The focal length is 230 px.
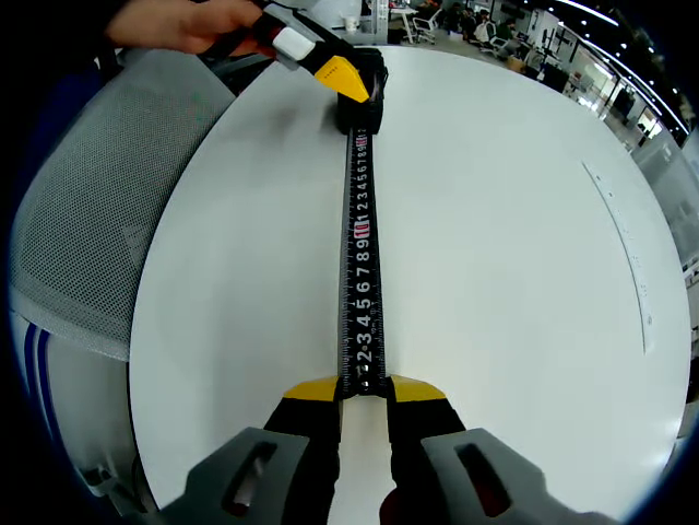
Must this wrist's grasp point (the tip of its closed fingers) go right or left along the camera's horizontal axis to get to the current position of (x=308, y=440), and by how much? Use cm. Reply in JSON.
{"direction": "left", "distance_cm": 1.9}

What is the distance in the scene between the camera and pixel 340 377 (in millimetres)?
105

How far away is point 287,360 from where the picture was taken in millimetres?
132

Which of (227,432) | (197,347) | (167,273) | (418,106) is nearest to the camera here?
(227,432)

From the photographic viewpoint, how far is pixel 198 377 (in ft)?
0.414

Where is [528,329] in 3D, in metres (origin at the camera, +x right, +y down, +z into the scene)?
(0.122, 0.044, 0.130)

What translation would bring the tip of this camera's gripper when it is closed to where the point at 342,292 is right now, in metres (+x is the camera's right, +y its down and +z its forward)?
(-0.013, -0.048, 0.006)

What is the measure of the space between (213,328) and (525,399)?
0.752 ft

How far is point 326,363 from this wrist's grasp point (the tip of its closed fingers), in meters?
0.024

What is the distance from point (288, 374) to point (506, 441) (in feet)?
0.514

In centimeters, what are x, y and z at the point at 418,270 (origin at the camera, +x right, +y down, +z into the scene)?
(4.1, 0.2, 15.1)

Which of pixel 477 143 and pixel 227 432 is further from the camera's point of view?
pixel 477 143

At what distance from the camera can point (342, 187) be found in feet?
0.592

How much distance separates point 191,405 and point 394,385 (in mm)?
152

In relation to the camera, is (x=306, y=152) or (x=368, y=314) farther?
(x=306, y=152)

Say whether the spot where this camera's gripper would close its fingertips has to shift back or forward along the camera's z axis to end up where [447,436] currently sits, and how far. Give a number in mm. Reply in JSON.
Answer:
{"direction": "back", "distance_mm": 70}

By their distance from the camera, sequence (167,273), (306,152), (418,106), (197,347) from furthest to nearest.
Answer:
(418,106) > (306,152) > (167,273) > (197,347)

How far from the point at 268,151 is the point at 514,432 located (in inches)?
12.92

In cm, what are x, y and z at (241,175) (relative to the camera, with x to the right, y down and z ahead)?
(-11.4, -9.2, 19.6)

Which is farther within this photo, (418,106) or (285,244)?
(418,106)

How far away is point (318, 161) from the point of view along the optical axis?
19.5cm

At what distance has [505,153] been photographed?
0.198 meters

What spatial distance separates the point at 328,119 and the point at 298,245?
165mm

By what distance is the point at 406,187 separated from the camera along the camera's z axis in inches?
7.01

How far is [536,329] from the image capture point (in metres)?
0.129

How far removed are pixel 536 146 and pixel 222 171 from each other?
0.391 meters

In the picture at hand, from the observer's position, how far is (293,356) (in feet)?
0.437
